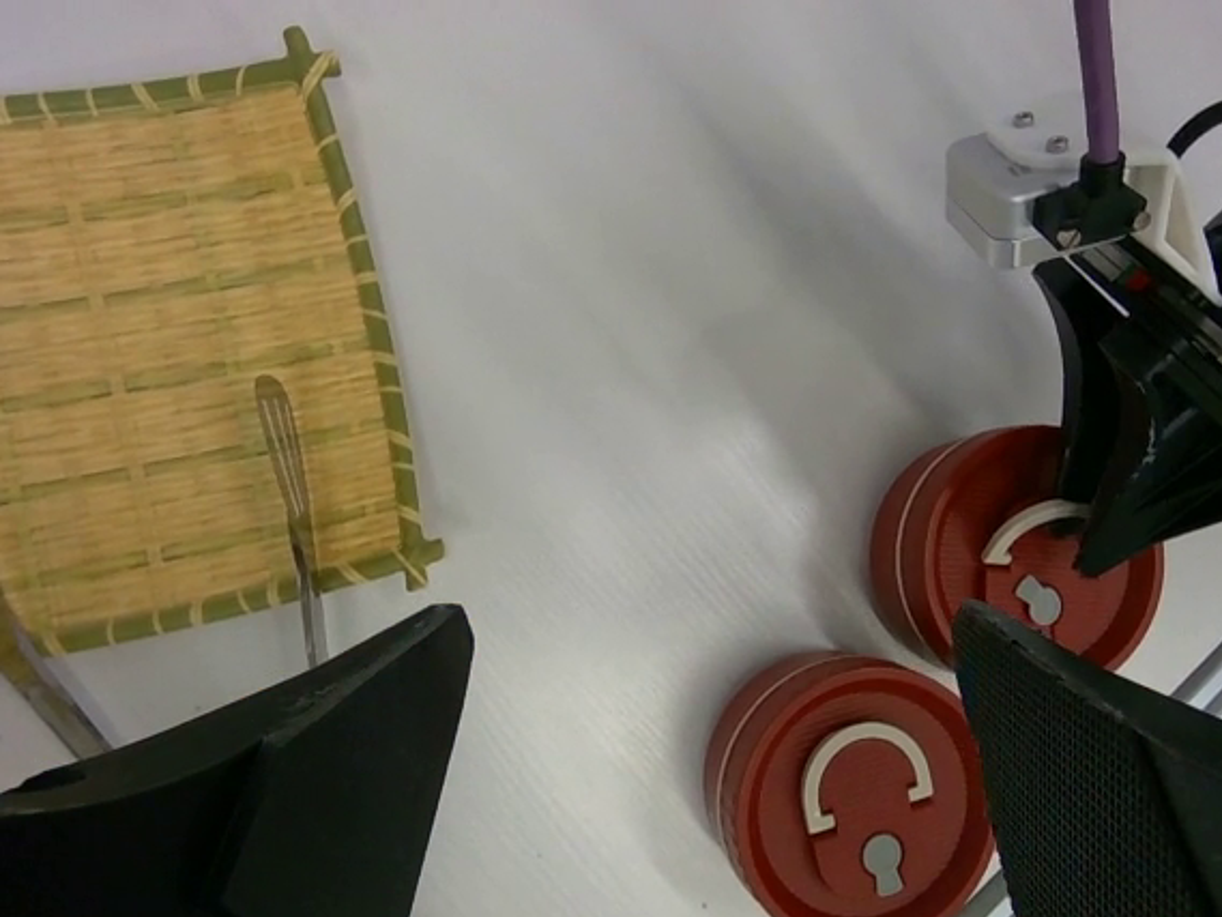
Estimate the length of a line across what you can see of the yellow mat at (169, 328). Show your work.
Physical size ≈ 21.2 cm
Edges: (117, 87), (231, 616)
Size in pixels = √((231 − 117)² + (616 − 87)²) = 541 px
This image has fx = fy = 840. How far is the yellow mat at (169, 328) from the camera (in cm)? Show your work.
Distance from the camera = focal length × physical size ÷ size in pixels = 840 × 21.2 ÷ 541 = 32.9 cm
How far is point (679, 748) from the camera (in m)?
0.379
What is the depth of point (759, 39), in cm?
39.3
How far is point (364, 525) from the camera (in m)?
0.337
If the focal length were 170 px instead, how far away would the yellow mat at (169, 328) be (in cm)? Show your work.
Distance from the camera = focal length × physical size ÷ size in pixels = 170 × 21.2 ÷ 541 = 6.7 cm
